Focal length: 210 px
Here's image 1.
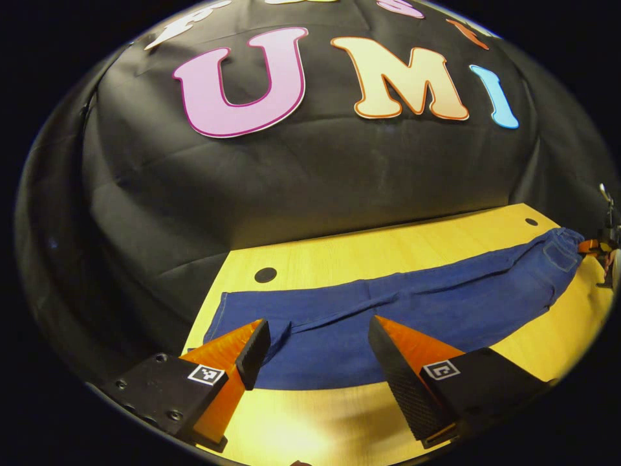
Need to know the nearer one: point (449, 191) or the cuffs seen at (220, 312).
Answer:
The cuffs seen at (220, 312)
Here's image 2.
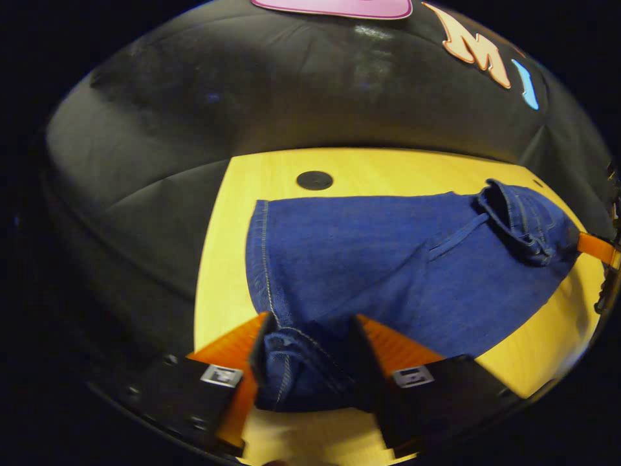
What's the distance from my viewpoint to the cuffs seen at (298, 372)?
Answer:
10 centimetres
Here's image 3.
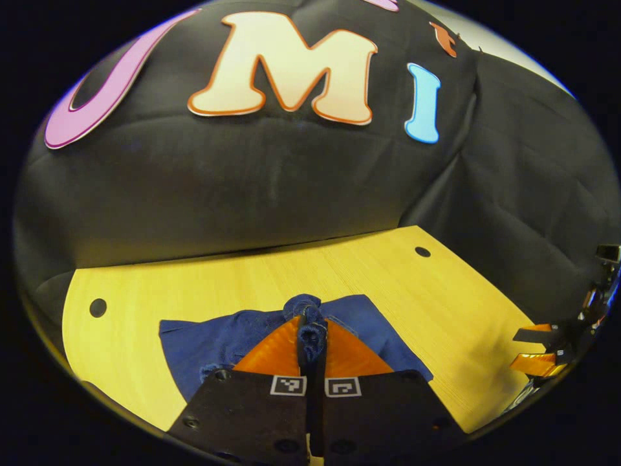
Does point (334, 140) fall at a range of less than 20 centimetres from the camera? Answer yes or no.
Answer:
No
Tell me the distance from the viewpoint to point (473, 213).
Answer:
57 centimetres
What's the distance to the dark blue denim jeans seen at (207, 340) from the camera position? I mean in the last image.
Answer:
25 centimetres
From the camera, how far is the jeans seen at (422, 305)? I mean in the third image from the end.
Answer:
29 centimetres
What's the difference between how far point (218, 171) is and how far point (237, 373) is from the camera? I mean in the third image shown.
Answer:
23 centimetres
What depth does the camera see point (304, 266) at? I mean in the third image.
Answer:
44 centimetres
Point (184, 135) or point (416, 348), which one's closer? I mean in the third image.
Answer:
Point (184, 135)
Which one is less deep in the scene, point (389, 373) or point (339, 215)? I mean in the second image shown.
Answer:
Point (389, 373)
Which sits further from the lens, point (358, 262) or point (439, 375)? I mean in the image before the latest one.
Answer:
Point (358, 262)
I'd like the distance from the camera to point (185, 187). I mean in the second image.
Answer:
35 centimetres
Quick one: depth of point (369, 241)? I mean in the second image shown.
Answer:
20 centimetres
